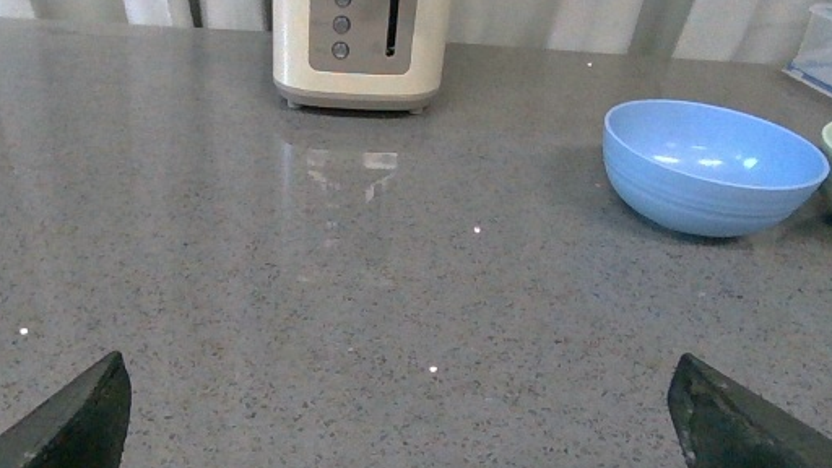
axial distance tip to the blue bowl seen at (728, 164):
34 centimeters
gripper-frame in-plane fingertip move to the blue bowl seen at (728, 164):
right by 27 centimeters, down by 11 centimeters
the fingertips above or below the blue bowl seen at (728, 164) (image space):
below
